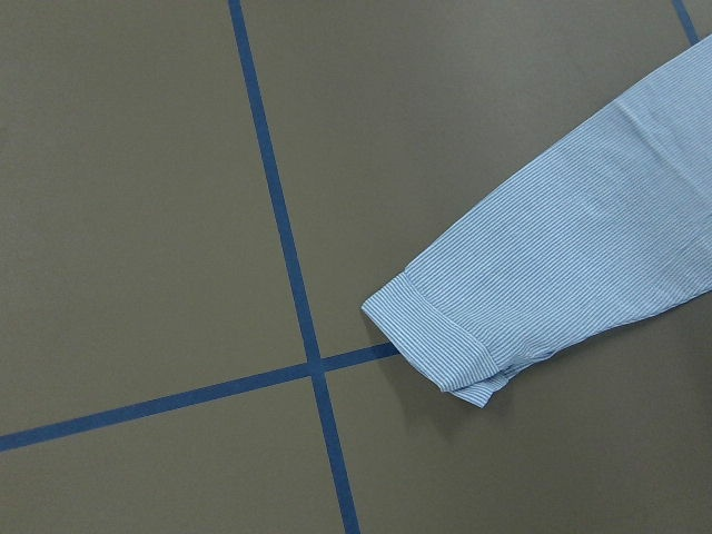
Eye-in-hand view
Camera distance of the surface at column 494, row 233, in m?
0.401

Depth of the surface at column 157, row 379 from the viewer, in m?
0.359

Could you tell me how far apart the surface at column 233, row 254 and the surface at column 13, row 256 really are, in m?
0.154

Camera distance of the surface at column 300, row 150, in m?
0.406

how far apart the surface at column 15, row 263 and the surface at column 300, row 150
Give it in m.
0.222

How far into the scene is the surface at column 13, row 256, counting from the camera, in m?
0.369

